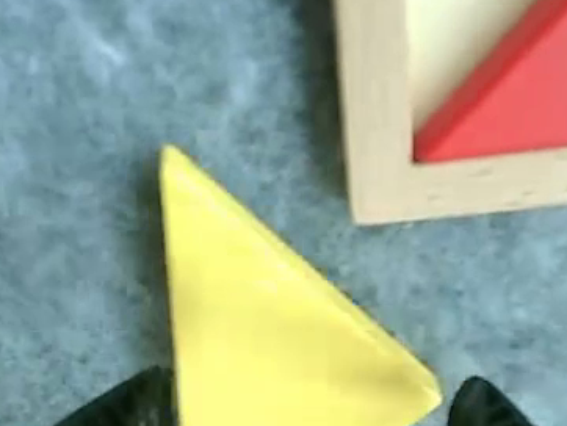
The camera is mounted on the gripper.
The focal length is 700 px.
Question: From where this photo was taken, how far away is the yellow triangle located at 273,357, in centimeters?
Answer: Approx. 11.8 centimeters

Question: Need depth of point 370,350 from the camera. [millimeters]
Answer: Approx. 122 millimeters

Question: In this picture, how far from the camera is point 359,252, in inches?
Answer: Approx. 5.0 inches

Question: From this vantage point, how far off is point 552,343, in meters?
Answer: Approx. 0.137 meters

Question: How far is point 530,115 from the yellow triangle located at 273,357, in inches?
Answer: Approx. 2.2 inches

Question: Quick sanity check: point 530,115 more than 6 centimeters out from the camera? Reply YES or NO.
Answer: YES

